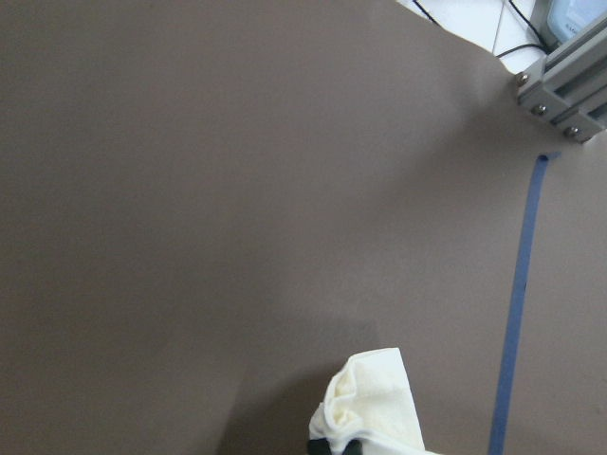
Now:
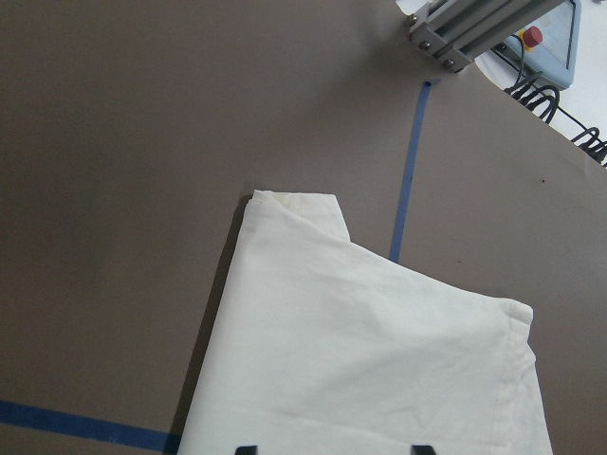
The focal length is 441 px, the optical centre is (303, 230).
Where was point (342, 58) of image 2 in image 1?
[430, 128]
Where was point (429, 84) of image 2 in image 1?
[545, 159]
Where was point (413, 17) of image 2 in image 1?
[523, 76]
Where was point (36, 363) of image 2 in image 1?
out of view
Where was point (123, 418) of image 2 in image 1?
out of view
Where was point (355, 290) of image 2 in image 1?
out of view
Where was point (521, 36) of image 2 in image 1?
out of view
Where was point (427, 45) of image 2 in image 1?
[542, 109]
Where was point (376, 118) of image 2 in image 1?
[474, 205]
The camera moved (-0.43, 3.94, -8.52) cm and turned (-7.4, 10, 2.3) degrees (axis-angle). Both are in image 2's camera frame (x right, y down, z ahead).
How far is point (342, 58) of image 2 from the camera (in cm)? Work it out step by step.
Same point in image 1: (430, 128)
Lens distortion: small
With the camera's turn undone = (430, 128) rotated by (7.4, -10, -2.3) degrees = (348, 67)
Shift in y = 67 - 58 = 9 px, too small to triangulate
Estimated depth ≈ 37.6 cm
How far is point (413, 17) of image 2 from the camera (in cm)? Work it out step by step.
Same point in image 1: (523, 76)
Lens distortion: small
With the camera's turn undone = (523, 76) rotated by (7.4, -10, -2.3) degrees = (436, 15)
Shift in x = 436 - 413 = 23 px
Pixels from centre = 436 - 303 = 133 px
Depth = (focal length * move right - pixels from centre * move ahead) / shift = (441 * (-0.43) - 133 * (-8.52)) / 23 = (-189.63 - (-1133.16)) / 23 = 943.53 / 23 = 41.0 cm
